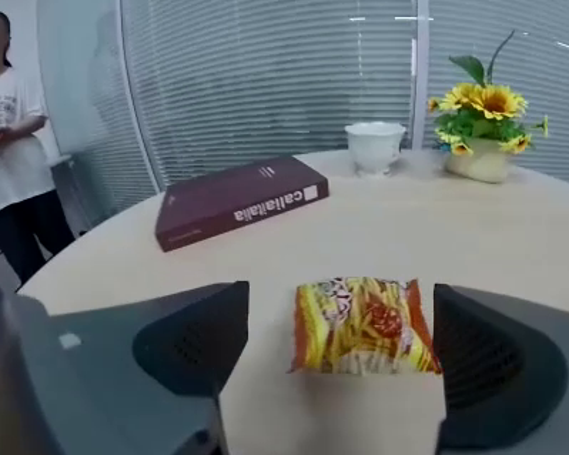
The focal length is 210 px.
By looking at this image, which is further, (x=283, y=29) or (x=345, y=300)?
(x=283, y=29)

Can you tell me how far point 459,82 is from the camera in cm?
36.4

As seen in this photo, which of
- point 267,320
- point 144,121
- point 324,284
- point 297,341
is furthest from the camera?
point 144,121

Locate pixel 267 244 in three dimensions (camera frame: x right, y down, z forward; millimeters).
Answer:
(-20, 20, 256)

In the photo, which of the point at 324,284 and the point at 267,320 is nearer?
the point at 324,284

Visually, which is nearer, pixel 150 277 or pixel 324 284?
pixel 324 284

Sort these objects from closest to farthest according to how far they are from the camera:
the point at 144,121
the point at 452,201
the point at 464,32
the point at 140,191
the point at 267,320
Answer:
the point at 267,320 < the point at 452,201 < the point at 464,32 < the point at 144,121 < the point at 140,191

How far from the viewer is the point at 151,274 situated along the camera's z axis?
0.25 metres

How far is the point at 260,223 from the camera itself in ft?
0.96

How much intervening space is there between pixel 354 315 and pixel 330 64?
0.62 metres

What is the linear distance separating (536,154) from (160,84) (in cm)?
139.2

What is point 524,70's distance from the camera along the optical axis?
0.25 meters

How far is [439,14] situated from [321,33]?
0.33m

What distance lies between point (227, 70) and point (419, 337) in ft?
2.56

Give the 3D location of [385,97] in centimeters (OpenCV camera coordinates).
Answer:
(27.3, -36.0, 48.1)

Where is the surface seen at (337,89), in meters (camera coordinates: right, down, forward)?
(0.136, -0.391, 0.515)

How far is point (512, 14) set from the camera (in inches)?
6.99

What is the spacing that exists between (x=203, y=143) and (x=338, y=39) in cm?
59.9

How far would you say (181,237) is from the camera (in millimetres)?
271

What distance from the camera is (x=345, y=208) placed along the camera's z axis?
0.28m

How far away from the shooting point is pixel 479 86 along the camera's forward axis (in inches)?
7.73

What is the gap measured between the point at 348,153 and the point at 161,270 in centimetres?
42.3

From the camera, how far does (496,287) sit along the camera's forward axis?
0.13 meters
